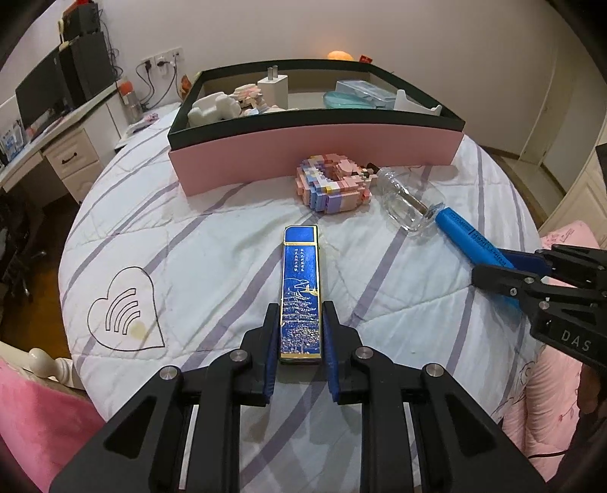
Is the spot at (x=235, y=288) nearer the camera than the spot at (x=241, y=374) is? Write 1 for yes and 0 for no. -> 0
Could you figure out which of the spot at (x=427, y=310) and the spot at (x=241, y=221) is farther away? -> the spot at (x=241, y=221)
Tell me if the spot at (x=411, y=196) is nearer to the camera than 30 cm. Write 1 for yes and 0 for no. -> 1
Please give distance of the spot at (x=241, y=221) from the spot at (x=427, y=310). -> 13.5 cm
